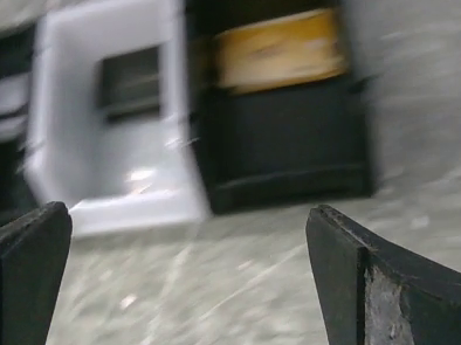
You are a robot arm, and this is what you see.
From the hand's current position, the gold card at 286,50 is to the right.
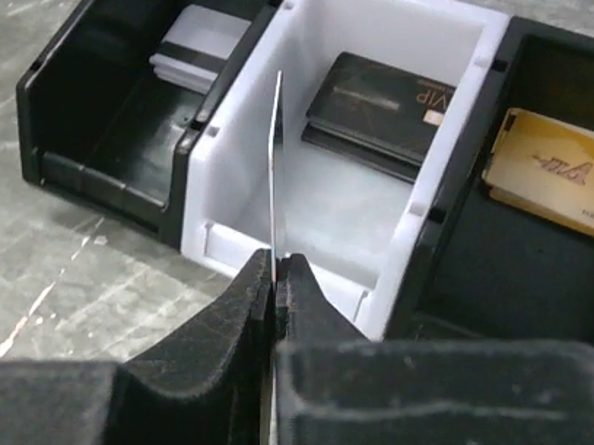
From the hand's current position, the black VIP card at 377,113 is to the right.
